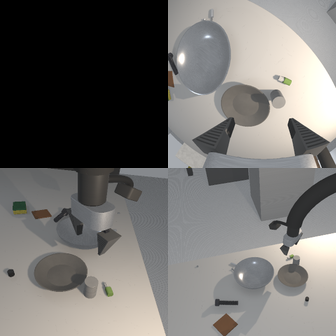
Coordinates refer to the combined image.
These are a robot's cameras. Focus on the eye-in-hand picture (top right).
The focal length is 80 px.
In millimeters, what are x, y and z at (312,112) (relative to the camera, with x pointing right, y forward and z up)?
(223, 240, -106)

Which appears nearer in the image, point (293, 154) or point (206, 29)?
point (206, 29)

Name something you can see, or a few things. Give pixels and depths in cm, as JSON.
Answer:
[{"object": "tile", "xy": [169, 78], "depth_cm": 26.4}, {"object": "cylinder", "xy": [277, 99], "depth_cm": 18.8}, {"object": "bolt", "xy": [172, 62], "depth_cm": 22.2}, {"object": "plate", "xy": [245, 105], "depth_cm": 25.0}, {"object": "plug", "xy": [285, 80], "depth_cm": 20.5}, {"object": "bowl", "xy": [203, 57], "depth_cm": 22.0}]

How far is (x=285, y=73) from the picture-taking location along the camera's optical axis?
21.4 cm

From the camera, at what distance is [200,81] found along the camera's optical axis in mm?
228

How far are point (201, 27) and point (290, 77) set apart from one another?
28.8cm

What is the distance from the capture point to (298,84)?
0.715 ft

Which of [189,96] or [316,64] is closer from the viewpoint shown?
[316,64]

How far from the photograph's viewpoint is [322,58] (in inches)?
29.88

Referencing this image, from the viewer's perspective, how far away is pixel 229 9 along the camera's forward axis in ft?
0.57

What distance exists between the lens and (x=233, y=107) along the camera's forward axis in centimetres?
25.8

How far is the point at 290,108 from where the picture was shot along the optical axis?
243mm

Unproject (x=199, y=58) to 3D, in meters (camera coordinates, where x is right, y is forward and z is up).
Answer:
(-0.167, 0.222, 0.080)

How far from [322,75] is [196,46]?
0.41m

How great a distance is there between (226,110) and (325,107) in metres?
0.37

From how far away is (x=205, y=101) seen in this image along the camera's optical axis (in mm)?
271

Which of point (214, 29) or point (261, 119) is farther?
point (261, 119)

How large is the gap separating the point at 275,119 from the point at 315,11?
1.34 m
